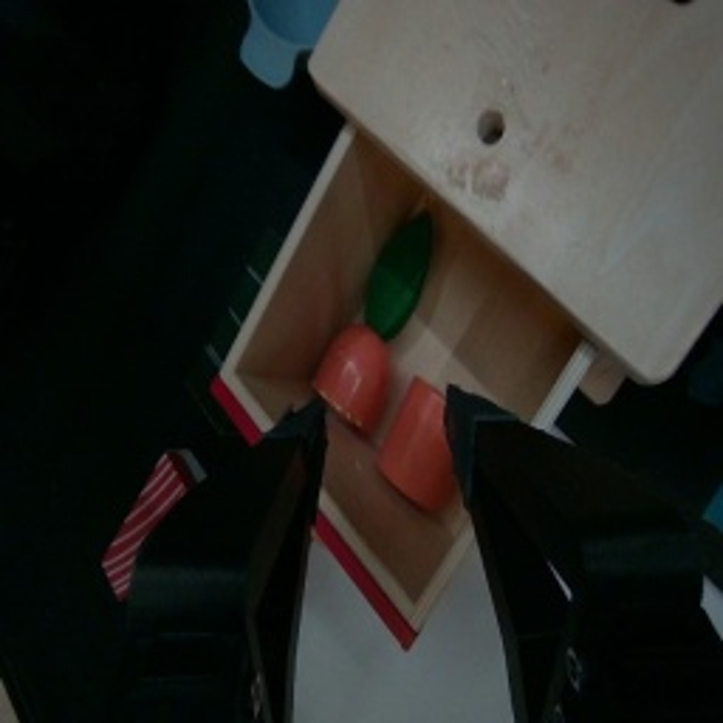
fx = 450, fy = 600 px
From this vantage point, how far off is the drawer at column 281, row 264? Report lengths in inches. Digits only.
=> 7.1
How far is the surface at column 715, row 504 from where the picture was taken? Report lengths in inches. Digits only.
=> 7.8
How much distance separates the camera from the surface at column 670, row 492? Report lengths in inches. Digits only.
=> 8.0
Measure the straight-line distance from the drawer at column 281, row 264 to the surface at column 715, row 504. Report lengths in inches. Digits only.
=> 8.2
